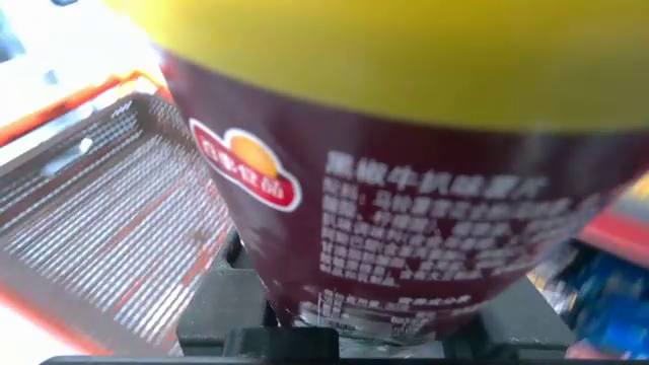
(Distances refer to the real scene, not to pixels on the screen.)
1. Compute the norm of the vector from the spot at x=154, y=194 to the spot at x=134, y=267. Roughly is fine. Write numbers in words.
Five inches
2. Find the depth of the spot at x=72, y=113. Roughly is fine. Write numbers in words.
Twenty-one inches
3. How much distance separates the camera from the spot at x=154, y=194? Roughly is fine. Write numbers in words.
Twenty-one inches
